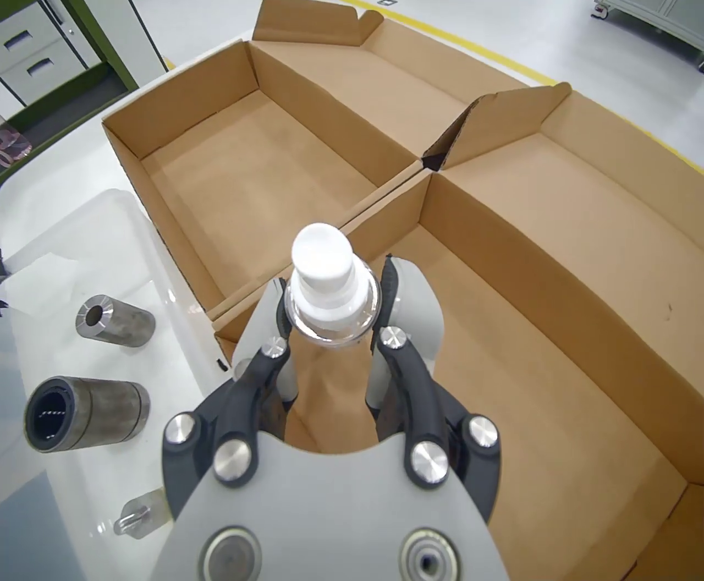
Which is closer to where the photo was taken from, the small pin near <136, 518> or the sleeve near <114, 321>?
The small pin
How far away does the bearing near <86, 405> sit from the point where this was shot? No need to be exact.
175 millimeters
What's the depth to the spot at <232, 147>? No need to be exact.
340 millimeters
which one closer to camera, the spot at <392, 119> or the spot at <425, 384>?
The spot at <425, 384>
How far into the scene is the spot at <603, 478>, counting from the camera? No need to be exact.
172 millimeters
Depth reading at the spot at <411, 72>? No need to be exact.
379 millimeters
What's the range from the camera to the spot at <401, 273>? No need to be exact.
111 millimeters
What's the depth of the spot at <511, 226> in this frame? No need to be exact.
184 millimeters
